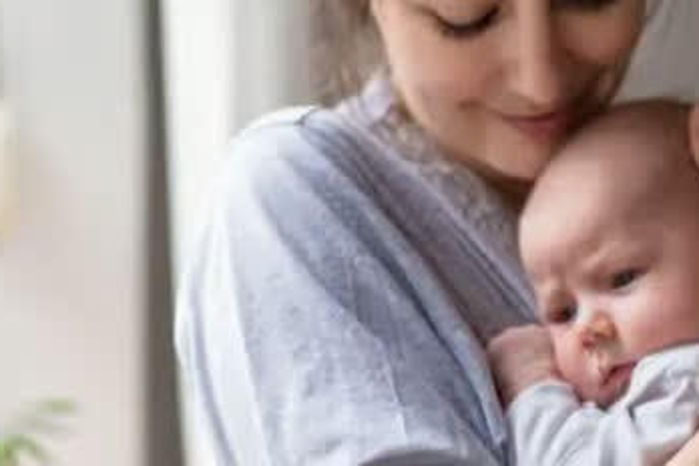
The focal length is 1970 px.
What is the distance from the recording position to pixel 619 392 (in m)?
1.25

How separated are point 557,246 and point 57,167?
1160 millimetres

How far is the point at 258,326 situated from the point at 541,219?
208 mm

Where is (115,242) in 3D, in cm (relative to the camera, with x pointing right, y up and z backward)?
(-28, -1, -232)

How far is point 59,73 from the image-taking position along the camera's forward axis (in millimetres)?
2295

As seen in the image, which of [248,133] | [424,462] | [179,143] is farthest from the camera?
[179,143]

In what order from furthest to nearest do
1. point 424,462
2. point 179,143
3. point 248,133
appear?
point 179,143 > point 248,133 > point 424,462

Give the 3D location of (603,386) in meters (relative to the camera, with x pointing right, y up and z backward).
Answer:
(0.16, -0.10, -1.25)

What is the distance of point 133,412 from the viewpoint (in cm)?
234

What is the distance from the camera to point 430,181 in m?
1.35

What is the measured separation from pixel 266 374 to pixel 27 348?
1.20m

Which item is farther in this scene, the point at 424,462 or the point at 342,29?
the point at 342,29

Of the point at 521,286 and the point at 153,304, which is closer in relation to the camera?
the point at 521,286

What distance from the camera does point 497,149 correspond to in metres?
1.34

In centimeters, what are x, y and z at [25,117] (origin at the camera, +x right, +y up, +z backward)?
(-38, 14, -231)

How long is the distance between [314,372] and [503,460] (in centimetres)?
14

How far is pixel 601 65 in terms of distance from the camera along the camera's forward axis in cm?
132

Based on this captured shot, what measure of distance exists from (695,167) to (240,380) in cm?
33

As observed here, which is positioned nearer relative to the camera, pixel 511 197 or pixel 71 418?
pixel 511 197

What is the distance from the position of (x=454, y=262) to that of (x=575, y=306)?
10cm

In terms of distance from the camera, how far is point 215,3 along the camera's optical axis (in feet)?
6.16

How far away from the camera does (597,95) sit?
136 centimetres

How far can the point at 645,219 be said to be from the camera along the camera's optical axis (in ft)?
4.10
